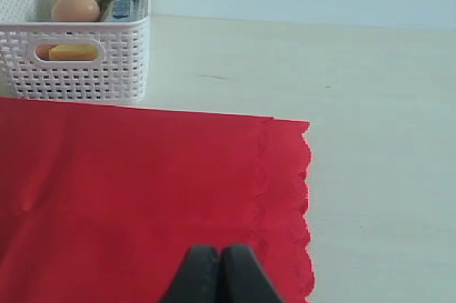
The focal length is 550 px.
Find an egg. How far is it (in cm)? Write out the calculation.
Pixel: (78, 6)
Edge pixels: (52, 7), (98, 7)
Size in the image = 98 − 52 = 46 px
True size ≈ 4.9 cm
Depth = focal length × true size / size in the image = 550 × 4.9 / 46 = 58.6 cm
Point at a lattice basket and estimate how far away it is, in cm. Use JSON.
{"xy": [13, 13], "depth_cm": 56.3}
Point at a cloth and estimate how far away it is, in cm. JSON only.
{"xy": [86, 200], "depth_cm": 41.6}
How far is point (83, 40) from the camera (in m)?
0.48
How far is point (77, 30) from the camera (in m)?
0.47
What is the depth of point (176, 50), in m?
0.62
